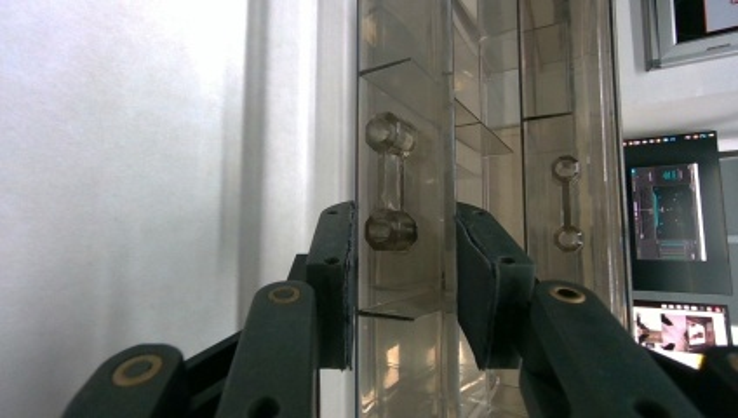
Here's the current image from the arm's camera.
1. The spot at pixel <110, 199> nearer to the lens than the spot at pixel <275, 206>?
Yes.
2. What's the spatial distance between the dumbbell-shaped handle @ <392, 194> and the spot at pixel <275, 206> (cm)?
It's about 5.9 cm.
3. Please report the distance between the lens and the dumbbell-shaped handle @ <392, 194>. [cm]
Roughly 8.1 cm from the viewpoint.
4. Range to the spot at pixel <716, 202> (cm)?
I'd estimate 148.8 cm.
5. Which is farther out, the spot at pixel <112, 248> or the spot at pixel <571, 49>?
The spot at pixel <571, 49> is more distant.
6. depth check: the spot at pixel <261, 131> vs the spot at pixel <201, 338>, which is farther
The spot at pixel <261, 131> is farther.
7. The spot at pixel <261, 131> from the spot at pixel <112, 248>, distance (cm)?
Estimated: 5.7 cm.
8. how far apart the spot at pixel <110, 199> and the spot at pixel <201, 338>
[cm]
roughly 4.2 cm
